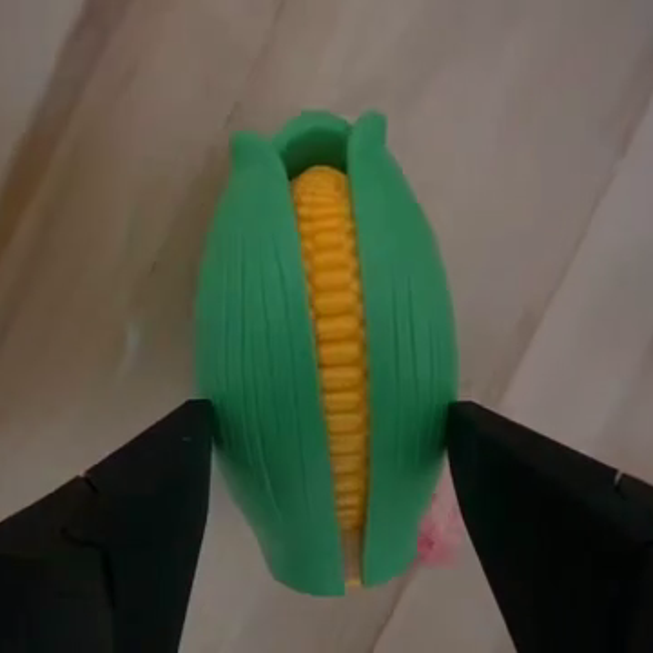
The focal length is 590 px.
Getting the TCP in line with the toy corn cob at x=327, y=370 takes 0.002 m to the left and 0.016 m up.
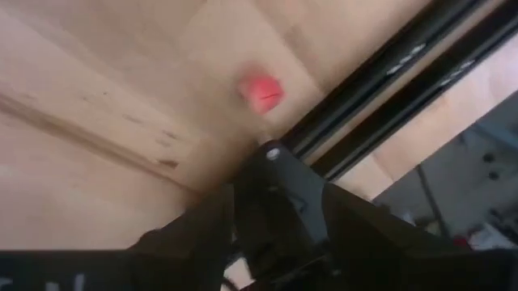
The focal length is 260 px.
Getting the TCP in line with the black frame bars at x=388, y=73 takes 0.093 m to the right and 0.038 m up.
